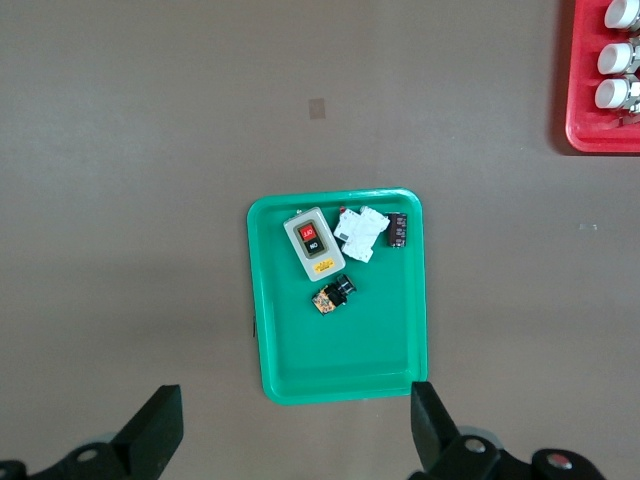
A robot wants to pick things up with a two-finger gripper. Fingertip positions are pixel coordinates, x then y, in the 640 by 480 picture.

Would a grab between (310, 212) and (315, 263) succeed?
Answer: No

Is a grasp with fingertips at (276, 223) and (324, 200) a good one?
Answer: No

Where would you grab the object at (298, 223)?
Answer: [[291, 252], [337, 229]]

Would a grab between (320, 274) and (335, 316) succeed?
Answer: No

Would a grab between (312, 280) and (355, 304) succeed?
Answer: No

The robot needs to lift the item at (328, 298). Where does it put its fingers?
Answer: [[313, 306], [354, 277]]

